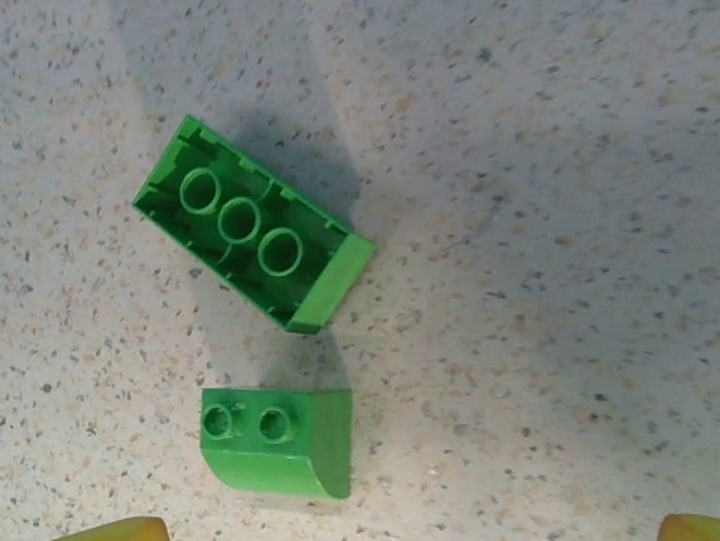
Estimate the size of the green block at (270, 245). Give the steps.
Real size ≈ 6.7 cm
Endpoints: (156, 165), (343, 297)
Size in pixels = √((343 − 156)² + (297 − 165)²) = 229 px
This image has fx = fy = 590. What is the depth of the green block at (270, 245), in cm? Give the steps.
Depth = focal length × real size ÷ size in pixels = 590 × 6.7 ÷ 229 = 17.3 cm
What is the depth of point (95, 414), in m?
0.197
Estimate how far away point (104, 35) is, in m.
0.205
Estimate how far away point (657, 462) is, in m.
0.147
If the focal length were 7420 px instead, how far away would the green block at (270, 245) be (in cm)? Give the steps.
Depth = focal length × real size ÷ size in pixels = 7420 × 6.7 ÷ 229 = 217.1 cm
